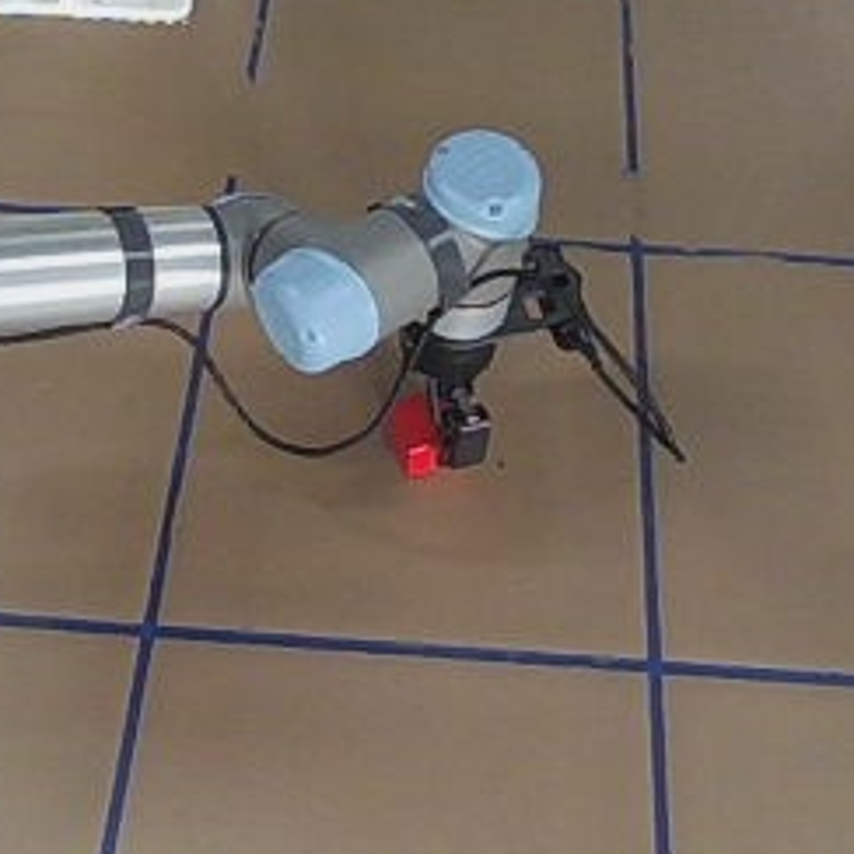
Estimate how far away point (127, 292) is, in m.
0.845
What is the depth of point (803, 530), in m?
1.073
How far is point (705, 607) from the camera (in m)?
1.033
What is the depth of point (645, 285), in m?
1.216
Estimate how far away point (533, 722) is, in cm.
98.1
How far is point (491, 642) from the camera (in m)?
1.018
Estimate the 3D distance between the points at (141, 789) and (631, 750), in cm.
36.6
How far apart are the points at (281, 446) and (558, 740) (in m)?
0.330
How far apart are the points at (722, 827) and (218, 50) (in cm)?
89.0
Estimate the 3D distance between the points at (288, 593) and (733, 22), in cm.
79.3
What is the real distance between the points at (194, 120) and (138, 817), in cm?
67.4
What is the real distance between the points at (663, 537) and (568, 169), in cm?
39.8
